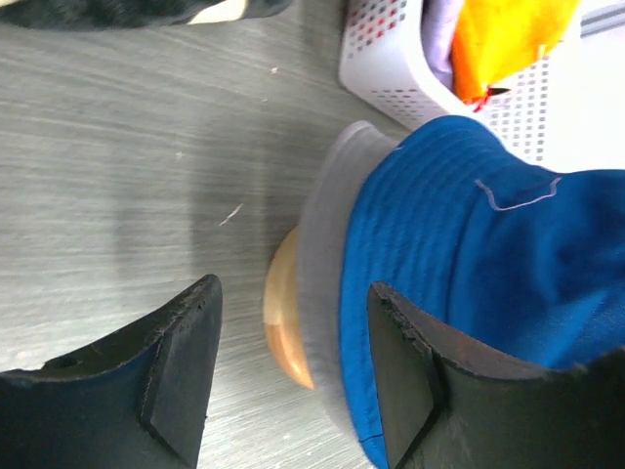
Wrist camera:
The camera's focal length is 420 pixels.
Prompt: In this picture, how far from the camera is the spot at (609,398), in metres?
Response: 0.039 metres

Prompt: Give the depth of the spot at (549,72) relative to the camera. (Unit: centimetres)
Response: 53.9 centimetres

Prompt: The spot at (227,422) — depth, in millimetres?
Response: 302 millimetres

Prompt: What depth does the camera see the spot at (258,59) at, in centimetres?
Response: 32.3 centimetres

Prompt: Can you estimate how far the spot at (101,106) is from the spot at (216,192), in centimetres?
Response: 9.1 centimetres

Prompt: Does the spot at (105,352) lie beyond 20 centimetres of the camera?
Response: No

